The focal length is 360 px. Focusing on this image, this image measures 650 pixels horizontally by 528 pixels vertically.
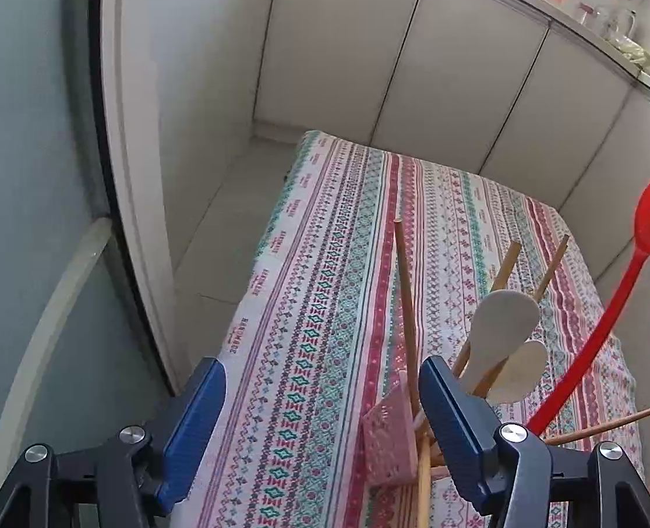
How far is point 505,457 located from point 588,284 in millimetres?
666

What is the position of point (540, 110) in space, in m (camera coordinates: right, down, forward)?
(0.706, -0.507, 0.946)

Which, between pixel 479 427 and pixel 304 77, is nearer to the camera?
pixel 479 427

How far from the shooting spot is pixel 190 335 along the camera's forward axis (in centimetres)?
68.9

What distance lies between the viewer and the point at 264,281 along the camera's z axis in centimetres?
39.1

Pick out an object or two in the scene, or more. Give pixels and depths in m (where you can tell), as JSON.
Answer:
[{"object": "red spoon", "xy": [613, 304]}, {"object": "pink perforated holder", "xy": [389, 449], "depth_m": 0.238}, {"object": "striped tablecloth", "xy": [322, 297], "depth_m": 0.400}]

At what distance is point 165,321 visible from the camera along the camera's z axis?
39.4 centimetres

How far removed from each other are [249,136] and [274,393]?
3.405 ft

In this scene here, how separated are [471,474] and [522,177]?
1.328 m

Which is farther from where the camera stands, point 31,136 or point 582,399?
point 582,399

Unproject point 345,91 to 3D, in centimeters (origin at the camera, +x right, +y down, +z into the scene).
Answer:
(6.5, -53.8, 102.8)

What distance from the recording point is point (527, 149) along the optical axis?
1059mm

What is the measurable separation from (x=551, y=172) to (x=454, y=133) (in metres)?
0.419

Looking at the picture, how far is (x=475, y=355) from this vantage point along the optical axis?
0.231 metres

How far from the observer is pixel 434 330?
15.81 inches

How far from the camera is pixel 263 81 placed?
102.8cm

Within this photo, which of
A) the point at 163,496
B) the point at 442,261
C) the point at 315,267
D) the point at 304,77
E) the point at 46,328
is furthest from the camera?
the point at 304,77

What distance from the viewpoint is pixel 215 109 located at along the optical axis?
740 mm
